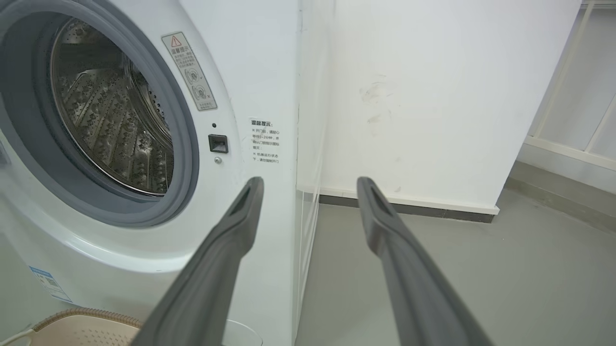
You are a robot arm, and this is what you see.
**Question:** What is the true 3D distance from point (433, 205) to point (344, 266)? (Unit: centimeters) Return JSON.
**Answer:** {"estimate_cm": 46.5}

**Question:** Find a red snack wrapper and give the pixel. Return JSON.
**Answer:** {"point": null}

**Question:** For this image, determine the depth of the perforated steel drum. (Unit: centimeters) Return JSON.
**Answer:** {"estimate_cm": 62.1}

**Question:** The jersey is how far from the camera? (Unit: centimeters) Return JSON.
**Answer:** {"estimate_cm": null}

**Question:** What distance separates point (108, 261) from the camera? (Unit: centimeters) Return JSON.
**Answer:** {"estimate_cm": 42.1}

